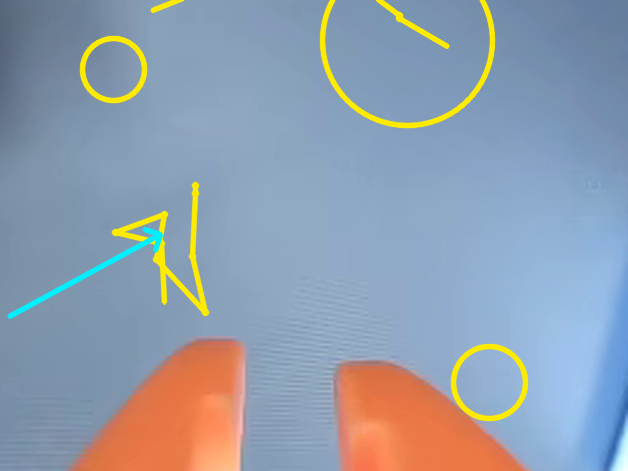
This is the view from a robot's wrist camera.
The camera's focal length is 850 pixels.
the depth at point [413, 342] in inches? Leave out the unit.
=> 10.9
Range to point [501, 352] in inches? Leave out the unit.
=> 12.6
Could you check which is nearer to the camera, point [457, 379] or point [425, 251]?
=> point [425, 251]
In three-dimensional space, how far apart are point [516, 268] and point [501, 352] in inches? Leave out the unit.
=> 1.6
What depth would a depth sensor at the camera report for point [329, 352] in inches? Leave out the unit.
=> 9.9
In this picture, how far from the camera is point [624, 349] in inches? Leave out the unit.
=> 15.4
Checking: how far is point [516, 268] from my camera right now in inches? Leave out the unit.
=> 11.5
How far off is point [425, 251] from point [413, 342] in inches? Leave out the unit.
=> 1.5
